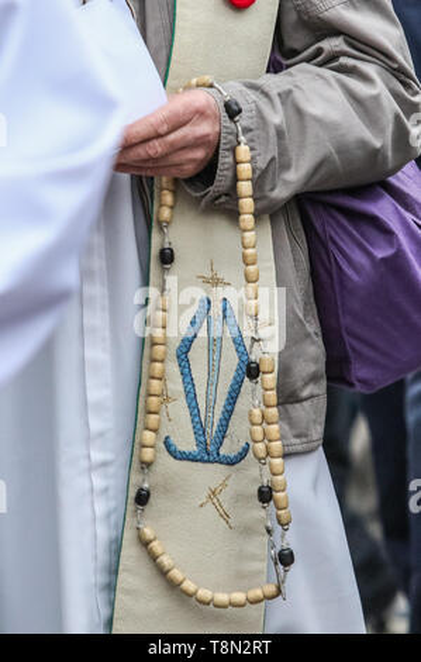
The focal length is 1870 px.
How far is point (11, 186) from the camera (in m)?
1.655
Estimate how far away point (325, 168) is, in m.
1.887
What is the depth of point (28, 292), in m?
1.663
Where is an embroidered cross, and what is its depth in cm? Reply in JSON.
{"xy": [217, 500], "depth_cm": 188.9}
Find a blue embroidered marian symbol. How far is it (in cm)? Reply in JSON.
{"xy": [214, 364], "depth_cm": 188.6}
